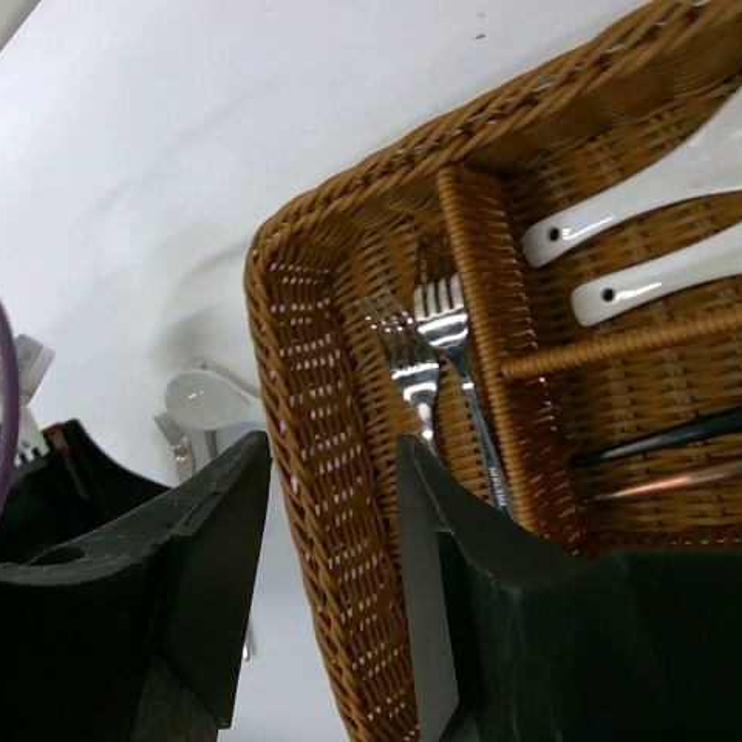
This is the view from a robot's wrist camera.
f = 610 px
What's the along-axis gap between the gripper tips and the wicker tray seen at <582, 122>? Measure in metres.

0.145 m

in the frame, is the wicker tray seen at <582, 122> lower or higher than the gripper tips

Higher

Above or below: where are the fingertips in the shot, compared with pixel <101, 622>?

Above

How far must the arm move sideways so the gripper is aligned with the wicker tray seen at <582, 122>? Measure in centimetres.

Right 9.5 cm

